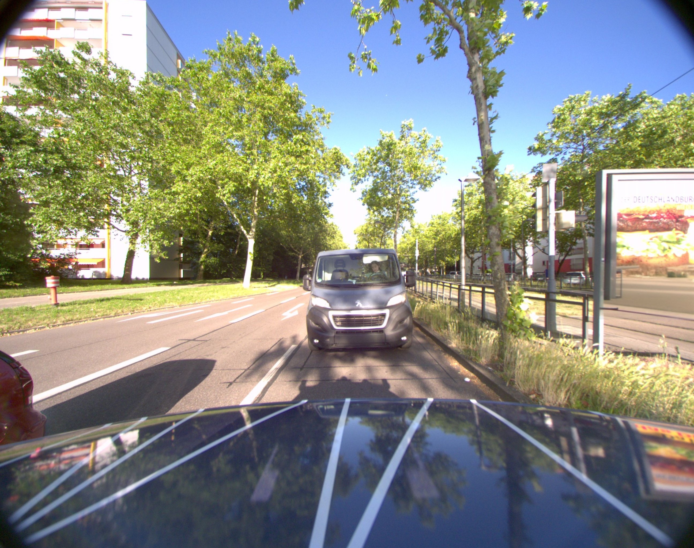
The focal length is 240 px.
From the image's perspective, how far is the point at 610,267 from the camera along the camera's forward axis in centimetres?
316

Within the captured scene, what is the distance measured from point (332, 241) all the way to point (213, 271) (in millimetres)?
23397

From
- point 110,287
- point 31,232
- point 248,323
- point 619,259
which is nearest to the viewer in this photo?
point 619,259

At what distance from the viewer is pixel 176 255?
4090 centimetres

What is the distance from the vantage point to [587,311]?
11.3 feet

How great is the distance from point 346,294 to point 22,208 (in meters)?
26.2

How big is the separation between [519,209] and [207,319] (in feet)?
36.0

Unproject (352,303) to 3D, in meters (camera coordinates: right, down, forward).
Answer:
(0.08, 0.47, 4.29)

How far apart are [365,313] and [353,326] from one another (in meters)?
0.30

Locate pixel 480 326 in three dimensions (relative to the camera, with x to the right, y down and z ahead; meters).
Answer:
(3.50, 1.32, 6.46)

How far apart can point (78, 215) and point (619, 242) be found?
22283mm

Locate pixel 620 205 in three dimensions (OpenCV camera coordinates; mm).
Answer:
(3439, -896, 3082)

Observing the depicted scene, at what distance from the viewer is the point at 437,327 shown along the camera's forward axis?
6513 millimetres

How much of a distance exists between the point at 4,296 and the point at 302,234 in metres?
30.7

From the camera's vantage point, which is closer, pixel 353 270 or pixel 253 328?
pixel 353 270

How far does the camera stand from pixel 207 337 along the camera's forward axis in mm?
7085

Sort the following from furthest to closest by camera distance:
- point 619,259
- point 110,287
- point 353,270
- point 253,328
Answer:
point 110,287 > point 253,328 > point 353,270 > point 619,259

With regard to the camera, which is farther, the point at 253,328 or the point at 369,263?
the point at 253,328

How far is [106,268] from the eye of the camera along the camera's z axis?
33.9 m

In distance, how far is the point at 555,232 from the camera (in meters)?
5.45

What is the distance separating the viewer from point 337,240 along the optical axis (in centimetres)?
5268

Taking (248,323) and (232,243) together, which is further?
(232,243)

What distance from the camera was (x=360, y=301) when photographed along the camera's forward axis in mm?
4419
